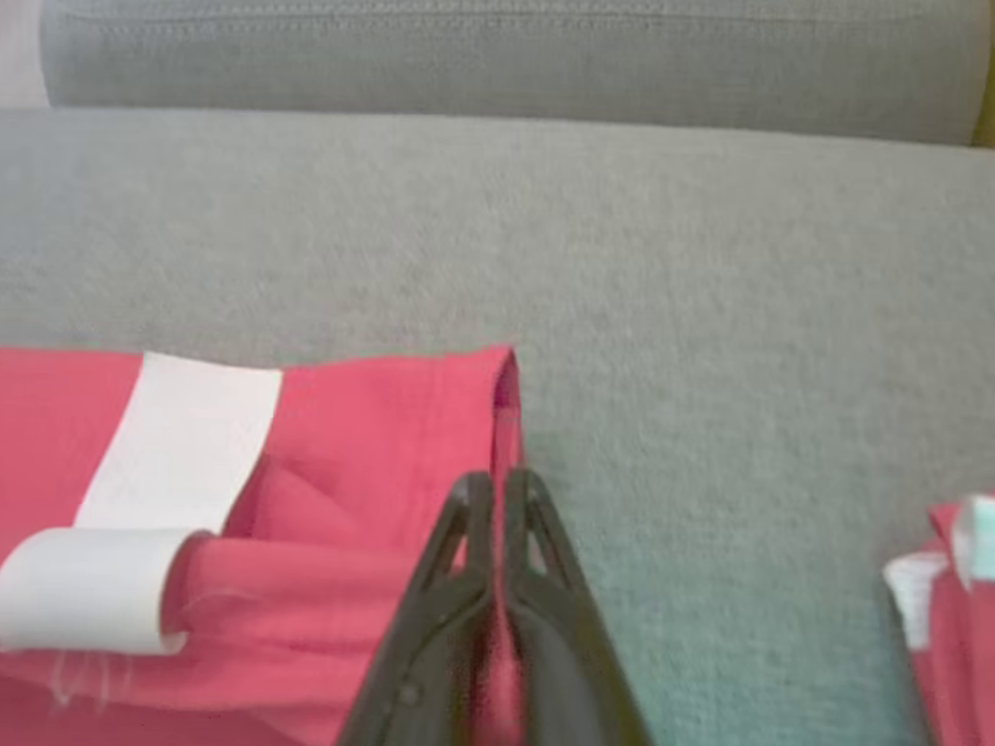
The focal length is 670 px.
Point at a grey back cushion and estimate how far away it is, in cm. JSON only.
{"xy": [503, 7], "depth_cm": 33.6}
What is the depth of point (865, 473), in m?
0.161
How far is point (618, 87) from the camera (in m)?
0.338
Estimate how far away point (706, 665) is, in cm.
14.1
